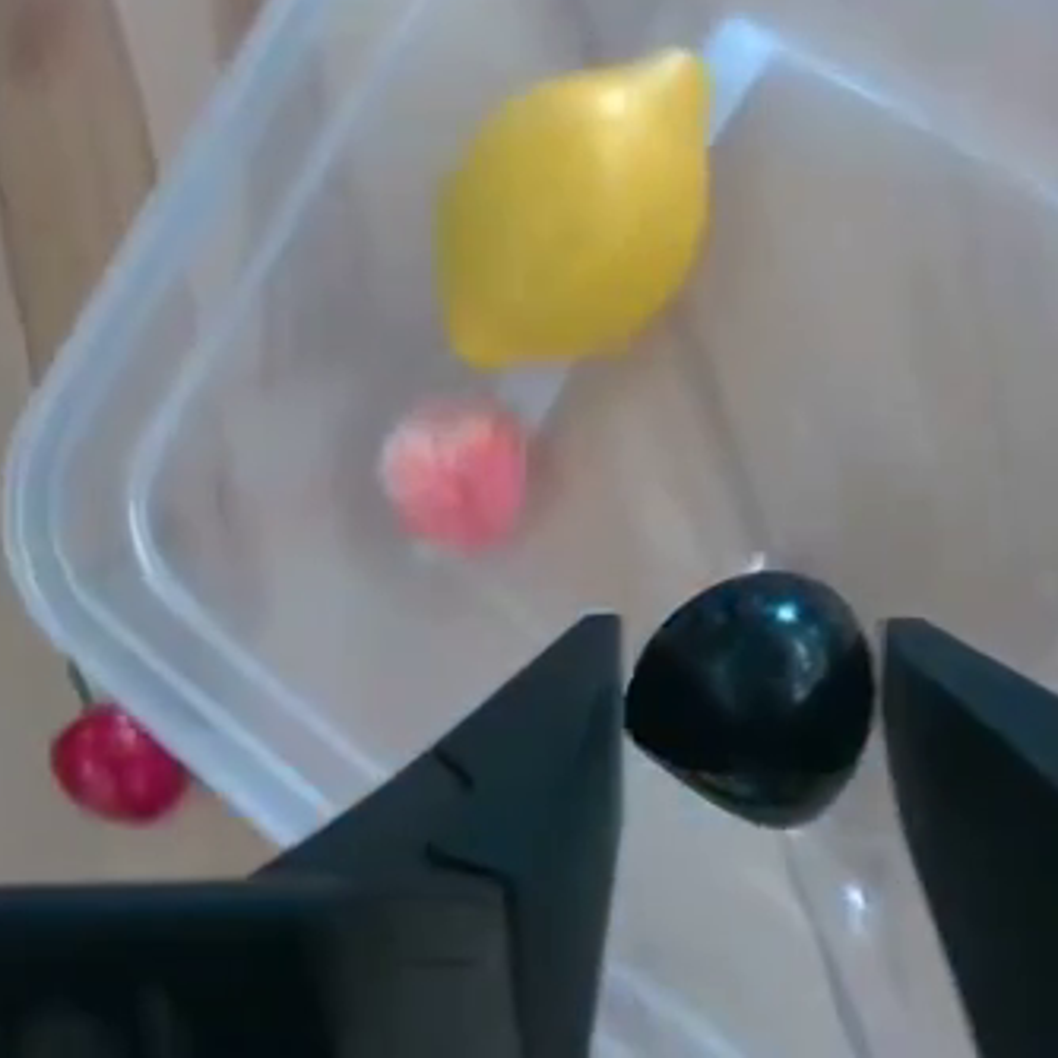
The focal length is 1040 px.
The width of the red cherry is 2.8 centimeters.
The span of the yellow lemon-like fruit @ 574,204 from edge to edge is 4.8 centimeters.
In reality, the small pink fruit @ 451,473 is 3.1 centimeters wide.
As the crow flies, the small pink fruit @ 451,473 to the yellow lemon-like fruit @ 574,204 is 6.0 centimeters.
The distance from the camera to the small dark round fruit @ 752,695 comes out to 12.2 centimeters.
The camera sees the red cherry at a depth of 21.3 centimeters.
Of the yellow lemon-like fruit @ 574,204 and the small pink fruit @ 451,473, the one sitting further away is the small pink fruit.
